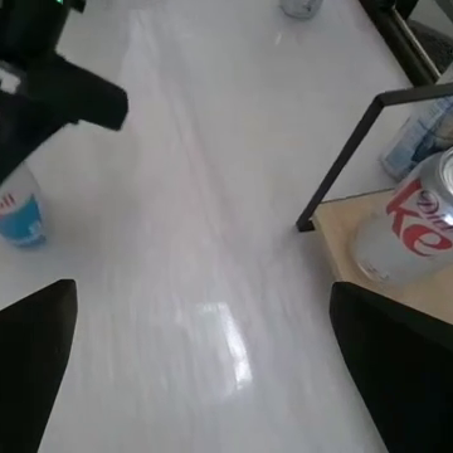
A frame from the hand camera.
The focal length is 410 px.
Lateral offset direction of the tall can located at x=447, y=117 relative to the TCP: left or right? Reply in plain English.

Right, judging by the image.

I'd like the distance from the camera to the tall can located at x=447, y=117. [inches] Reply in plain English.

Estimated at 14.7 in.

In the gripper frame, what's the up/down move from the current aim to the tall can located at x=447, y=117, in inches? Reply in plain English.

0.8 in up in the wrist view.

